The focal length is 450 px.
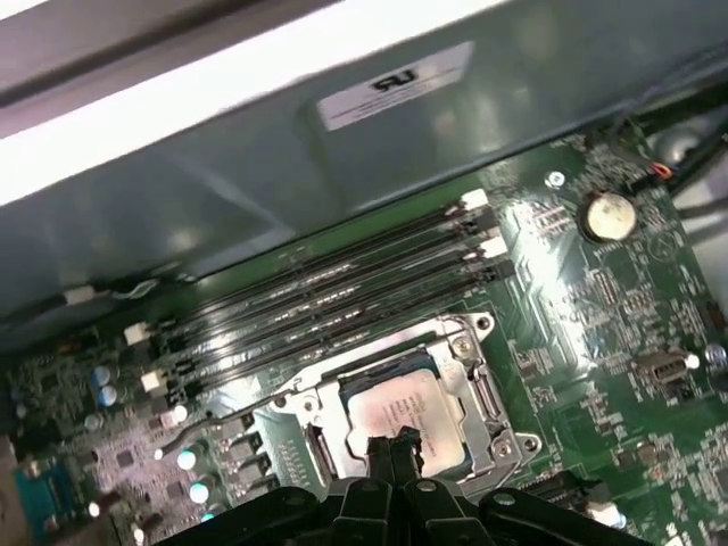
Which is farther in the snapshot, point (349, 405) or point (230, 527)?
point (349, 405)

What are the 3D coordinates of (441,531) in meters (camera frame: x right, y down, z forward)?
(0.016, 0.050, 0.089)

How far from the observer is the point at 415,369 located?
0.625 feet

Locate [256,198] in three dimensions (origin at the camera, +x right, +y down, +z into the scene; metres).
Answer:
(-0.029, -0.022, 0.125)

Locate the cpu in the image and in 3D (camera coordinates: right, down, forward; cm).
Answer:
[400, 400], at (1.6, 5.1, 18.8)

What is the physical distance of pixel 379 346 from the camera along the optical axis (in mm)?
196

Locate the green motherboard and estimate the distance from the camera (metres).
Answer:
[593,306], 0.195 metres

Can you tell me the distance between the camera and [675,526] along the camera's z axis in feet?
0.627

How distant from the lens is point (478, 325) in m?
0.197

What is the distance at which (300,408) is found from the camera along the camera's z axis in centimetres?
19.3

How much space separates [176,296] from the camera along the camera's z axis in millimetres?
201

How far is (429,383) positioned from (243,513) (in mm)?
107

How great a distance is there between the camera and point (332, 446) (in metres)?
0.191

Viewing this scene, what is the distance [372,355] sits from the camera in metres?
0.196

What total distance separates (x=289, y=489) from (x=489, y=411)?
11.0 centimetres

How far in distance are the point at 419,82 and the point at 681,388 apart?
18.4cm

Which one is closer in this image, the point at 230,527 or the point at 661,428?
the point at 230,527

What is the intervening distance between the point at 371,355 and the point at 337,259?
44mm

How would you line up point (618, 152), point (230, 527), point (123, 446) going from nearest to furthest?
1. point (230, 527)
2. point (618, 152)
3. point (123, 446)
